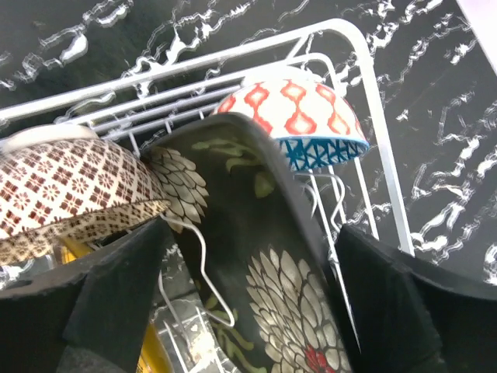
> how far is the dish rack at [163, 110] in front of gripper along the direction its pointing
About 146 millimetres.
> Left or right of the claw is the dish rack?
Left.
